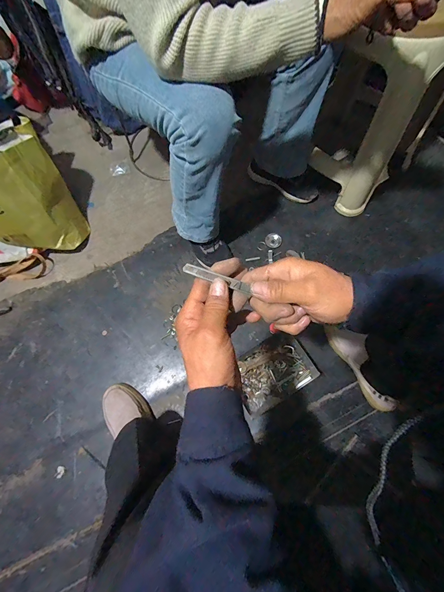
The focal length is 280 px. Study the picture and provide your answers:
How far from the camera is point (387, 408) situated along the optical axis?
59.4 cm

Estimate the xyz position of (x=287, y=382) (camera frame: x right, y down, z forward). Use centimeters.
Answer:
(15.2, 19.9, 64.4)

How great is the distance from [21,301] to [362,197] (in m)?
0.959

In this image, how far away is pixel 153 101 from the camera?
18.37 inches

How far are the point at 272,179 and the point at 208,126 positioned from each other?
17.49 inches

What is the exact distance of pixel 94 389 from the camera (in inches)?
26.35

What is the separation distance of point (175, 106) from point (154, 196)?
1.481 feet

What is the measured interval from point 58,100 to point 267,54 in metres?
0.875

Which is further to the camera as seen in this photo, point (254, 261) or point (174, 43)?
point (254, 261)

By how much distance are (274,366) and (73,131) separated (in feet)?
3.218

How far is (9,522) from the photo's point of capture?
1.842 ft

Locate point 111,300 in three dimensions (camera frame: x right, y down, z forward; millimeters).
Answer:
(-296, 12, 747)

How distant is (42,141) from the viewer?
0.909 m

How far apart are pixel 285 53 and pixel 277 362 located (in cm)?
56.9

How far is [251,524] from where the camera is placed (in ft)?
0.672

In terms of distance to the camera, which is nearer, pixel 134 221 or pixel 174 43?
pixel 174 43

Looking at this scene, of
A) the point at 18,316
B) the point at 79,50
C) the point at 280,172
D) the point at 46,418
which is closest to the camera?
the point at 79,50

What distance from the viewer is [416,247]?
785mm

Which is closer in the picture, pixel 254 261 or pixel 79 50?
pixel 79 50

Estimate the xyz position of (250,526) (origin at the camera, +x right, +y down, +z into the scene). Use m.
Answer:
(0.021, 0.169, 0.204)

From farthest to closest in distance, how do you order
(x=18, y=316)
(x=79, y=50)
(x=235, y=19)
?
(x=18, y=316) > (x=79, y=50) > (x=235, y=19)

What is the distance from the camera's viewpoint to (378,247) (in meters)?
0.786

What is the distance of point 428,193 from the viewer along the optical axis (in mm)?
812
